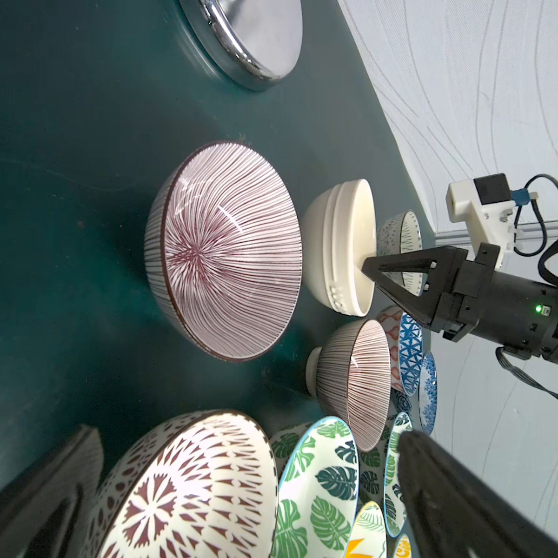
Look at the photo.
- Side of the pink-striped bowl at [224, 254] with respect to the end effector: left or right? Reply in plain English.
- Looks like left.
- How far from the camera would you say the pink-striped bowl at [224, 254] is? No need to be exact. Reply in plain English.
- 21 cm, roughly.
